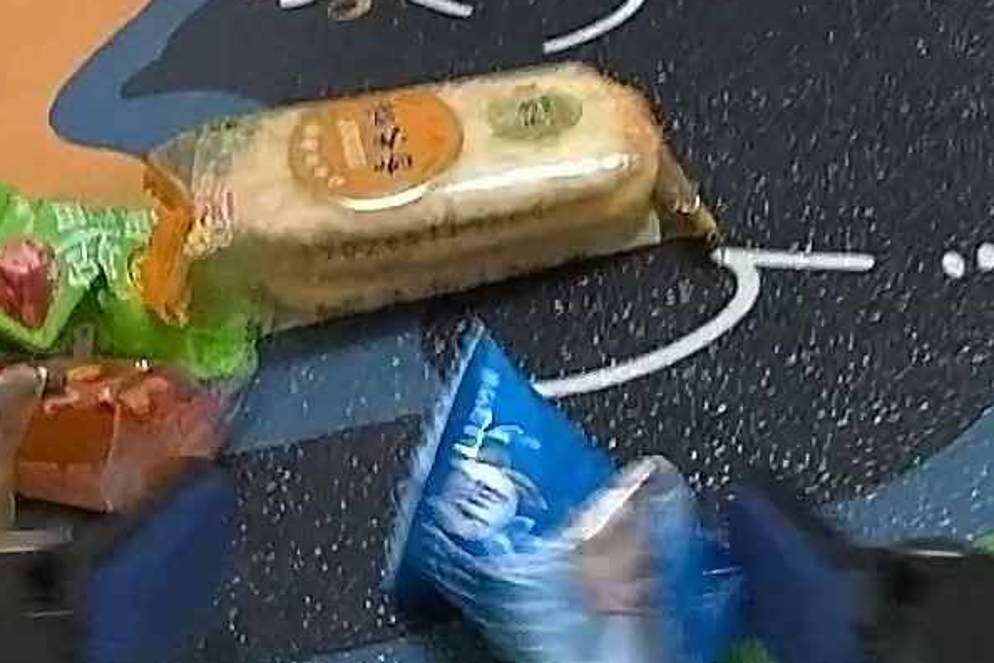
Q1. If the photo were flipped upside down, which of the orange biscuit pack or the blue triangular packet at column 566, row 586 would end up nearer the bottom edge?
[1] the blue triangular packet [2] the orange biscuit pack
A1. [2] the orange biscuit pack

Q2. Which wording, closer to or farther from, turns 'the orange biscuit pack is ___ the lens than the blue triangular packet at column 566, row 586' into a correct statement?
[1] farther from [2] closer to
A2. [1] farther from

Q3. Viewing this photo on a small screen that starts at the top and scrolls down, which of the orange biscuit pack or the blue triangular packet at column 566, row 586 comes into view last?
[1] the orange biscuit pack [2] the blue triangular packet
A3. [2] the blue triangular packet

